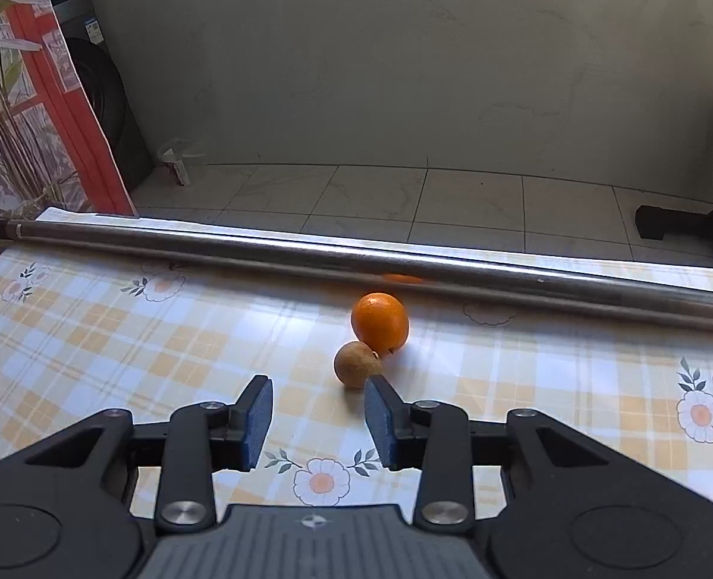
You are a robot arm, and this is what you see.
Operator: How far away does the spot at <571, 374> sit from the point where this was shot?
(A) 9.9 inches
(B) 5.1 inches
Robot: A
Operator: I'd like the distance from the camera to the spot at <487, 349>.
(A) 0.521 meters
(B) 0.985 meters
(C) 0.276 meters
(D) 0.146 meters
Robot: C
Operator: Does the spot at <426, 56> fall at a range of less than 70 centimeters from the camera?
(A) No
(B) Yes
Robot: A
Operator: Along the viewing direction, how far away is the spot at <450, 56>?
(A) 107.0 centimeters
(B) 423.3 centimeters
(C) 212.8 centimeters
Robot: A
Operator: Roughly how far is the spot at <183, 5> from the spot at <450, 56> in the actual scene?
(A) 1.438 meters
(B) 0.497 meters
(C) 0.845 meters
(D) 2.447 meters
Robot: C
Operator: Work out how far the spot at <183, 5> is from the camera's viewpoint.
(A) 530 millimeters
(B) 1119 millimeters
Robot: B
